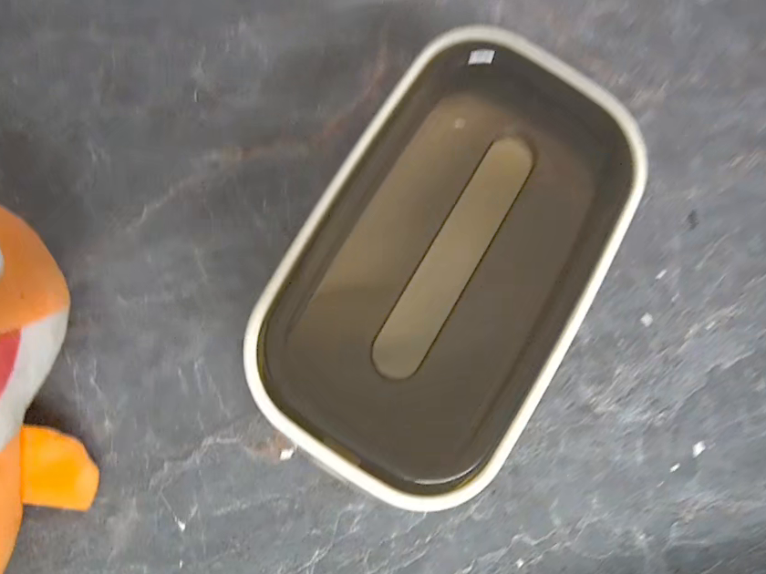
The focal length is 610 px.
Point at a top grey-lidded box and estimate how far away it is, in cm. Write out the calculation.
Pixel: (436, 282)
Endpoints: (327, 469), (569, 67)
Span in the image = √((569 - 327)² + (469 - 67)²) = 469 px
Actual span ≈ 19.8 cm
Depth = focal length × actual span / span in the image = 610 × 19.8 / 469 = 25.8 cm
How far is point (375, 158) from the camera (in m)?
0.26
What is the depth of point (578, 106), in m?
0.28
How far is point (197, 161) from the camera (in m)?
0.33
